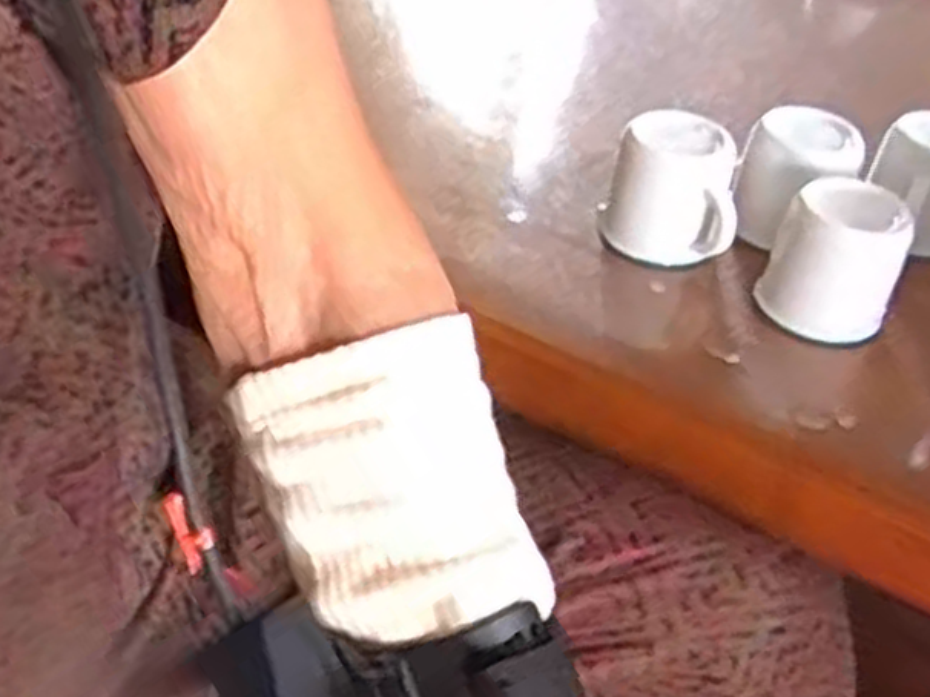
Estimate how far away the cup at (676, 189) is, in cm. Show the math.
Edge pixels: (668, 109), (668, 269)
True size ≈ 7.2 cm
Size in the image = 269 - 109 = 160 px
Focal length ≈ 1090 px
Depth = focal length × true size / size in the image = 1090 × 7.2 / 160 = 49.0 cm
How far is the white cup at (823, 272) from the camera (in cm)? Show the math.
Edge pixels: (867, 180), (802, 340)
True size ≈ 7.3 cm
Size in the image = √((867 - 802)² + (340 - 180)²) = 173 px
Depth = focal length × true size / size in the image = 1090 × 7.3 / 173 = 46.0 cm
